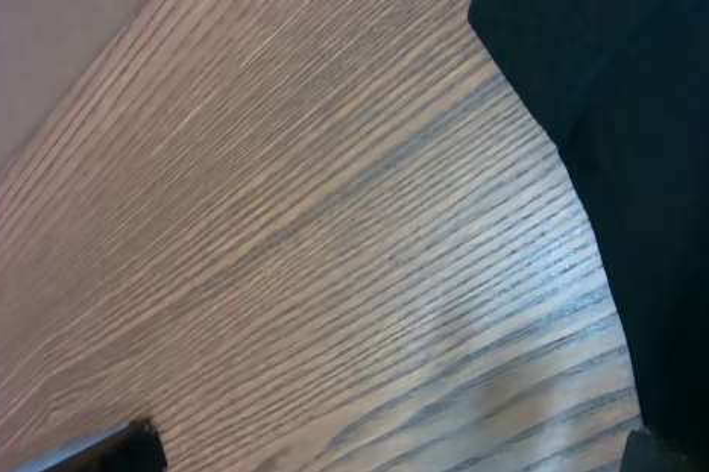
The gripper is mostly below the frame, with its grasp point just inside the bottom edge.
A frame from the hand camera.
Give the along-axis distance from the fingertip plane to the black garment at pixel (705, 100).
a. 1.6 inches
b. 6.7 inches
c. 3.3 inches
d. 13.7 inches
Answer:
c. 3.3 inches
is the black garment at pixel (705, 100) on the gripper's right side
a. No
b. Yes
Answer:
b. Yes
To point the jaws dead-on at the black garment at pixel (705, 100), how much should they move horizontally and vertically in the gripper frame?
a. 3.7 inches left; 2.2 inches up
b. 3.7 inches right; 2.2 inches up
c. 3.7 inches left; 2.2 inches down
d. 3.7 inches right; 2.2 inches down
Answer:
b. 3.7 inches right; 2.2 inches up
